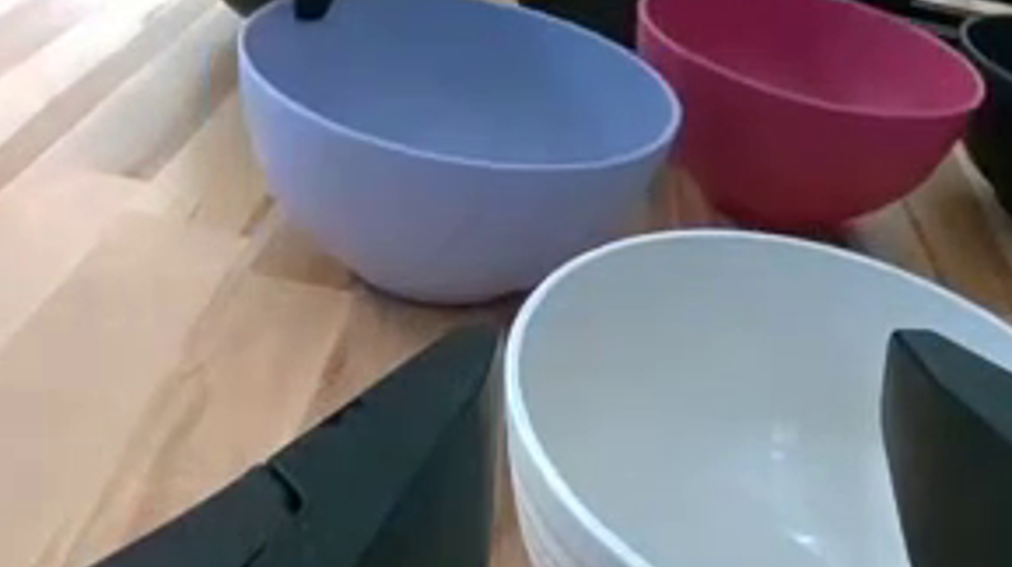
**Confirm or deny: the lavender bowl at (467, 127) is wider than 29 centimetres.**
no

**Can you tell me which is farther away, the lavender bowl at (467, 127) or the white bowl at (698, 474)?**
the lavender bowl

